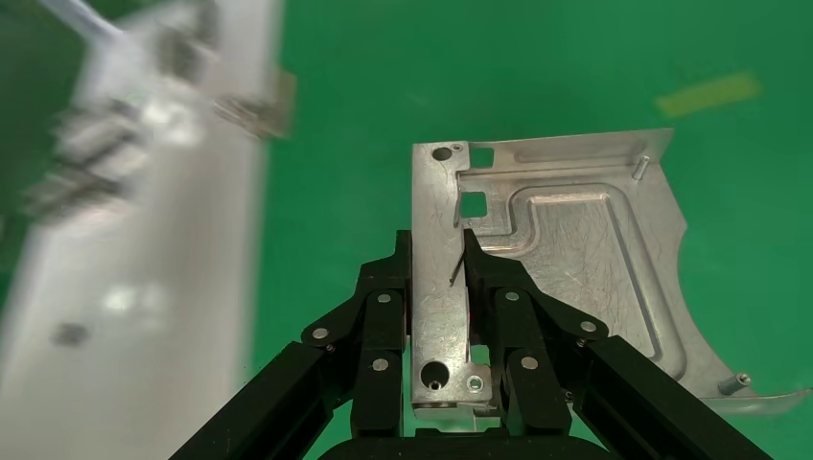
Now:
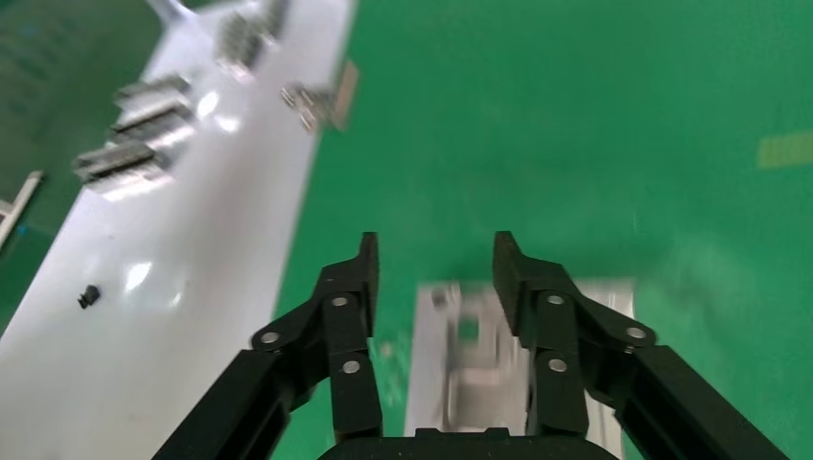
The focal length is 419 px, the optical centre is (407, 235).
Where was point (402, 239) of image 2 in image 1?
[359, 238]
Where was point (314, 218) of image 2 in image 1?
[276, 229]
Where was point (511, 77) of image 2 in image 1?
[438, 70]
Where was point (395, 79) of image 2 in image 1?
[331, 83]
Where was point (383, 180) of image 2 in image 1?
[334, 185]
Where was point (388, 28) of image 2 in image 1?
[317, 32]
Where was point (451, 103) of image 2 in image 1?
[386, 102]
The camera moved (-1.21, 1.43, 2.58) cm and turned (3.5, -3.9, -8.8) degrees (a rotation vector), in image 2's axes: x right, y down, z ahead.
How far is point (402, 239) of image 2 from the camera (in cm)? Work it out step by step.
In image 1: (359, 238)
Lens distortion: small
With the camera's turn undone = (359, 238) rotated by (-3.5, 3.9, 8.8) degrees = (386, 258)
Disparity in y = 258 - 239 = 19 px
Pixels from centre = 258 - 235 = 23 px
Depth = (focal length * move down - pixels from centre * move ahead) / disparity = (419 * 1.43 - 23 * 2.58) / 19 = (599.17 - 59.34) / 19 = 539.83 / 19 = 28.4 cm
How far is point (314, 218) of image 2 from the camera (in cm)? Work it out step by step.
In image 1: (276, 229)
Lens distortion: small
With the camera's turn undone = (276, 229) rotated by (-3.5, 3.9, 8.8) degrees = (307, 237)
Disparity in y = 237 - 218 = 19 px
Pixels from centre = 237 - 235 = 2 px
Depth = (focal length * move down - pixels from centre * move ahead) / disparity = (419 * 1.43 - 2 * 2.58) / 19 = (599.17 - 5.16) / 19 = 594.01 / 19 = 31.3 cm
